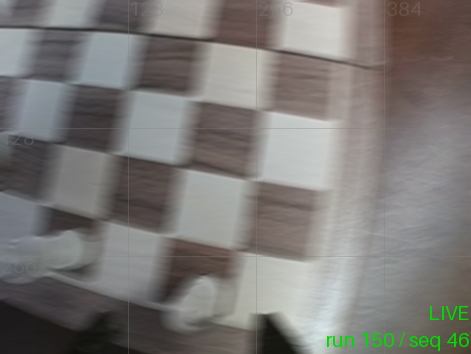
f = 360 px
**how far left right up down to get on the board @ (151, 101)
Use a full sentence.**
For the TCP to aim directly at the board @ (151, 101), the required in-plane correction is 0.016 meters left and 0.038 meters up.

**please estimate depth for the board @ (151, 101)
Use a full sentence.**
Along the camera's viewing axis, the board @ (151, 101) is 0.160 meters out.

